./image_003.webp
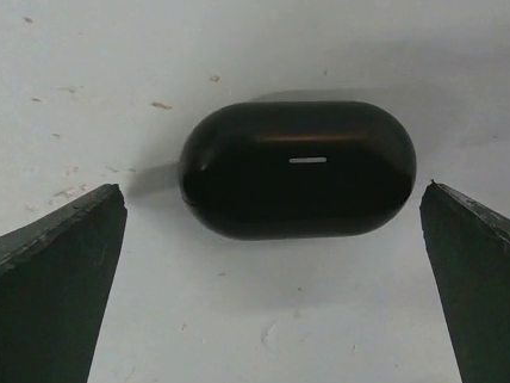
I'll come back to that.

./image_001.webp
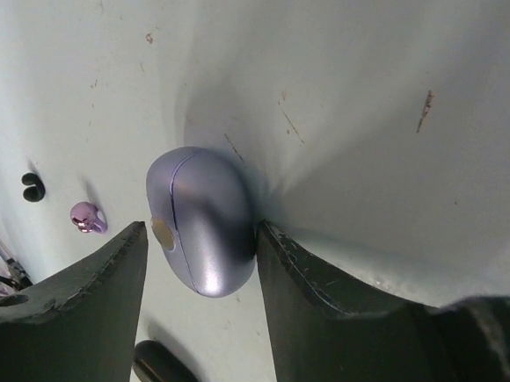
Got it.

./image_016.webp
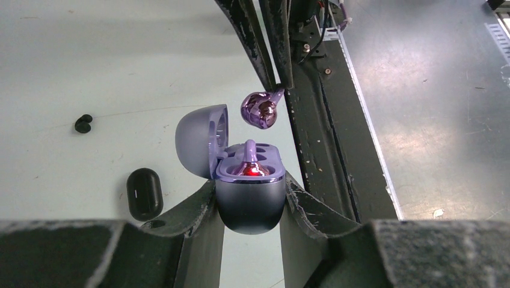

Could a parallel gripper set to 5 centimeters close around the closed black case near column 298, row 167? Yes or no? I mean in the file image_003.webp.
Yes
